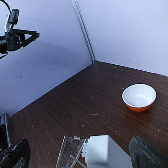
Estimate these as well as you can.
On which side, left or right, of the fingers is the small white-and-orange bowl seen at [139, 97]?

That's right.

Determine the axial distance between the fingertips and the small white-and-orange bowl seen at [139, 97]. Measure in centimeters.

About 28.2 centimeters, forward only.

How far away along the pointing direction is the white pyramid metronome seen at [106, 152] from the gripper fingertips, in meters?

Something like 0.014 meters.

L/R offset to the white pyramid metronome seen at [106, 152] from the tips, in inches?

1.2 inches right.

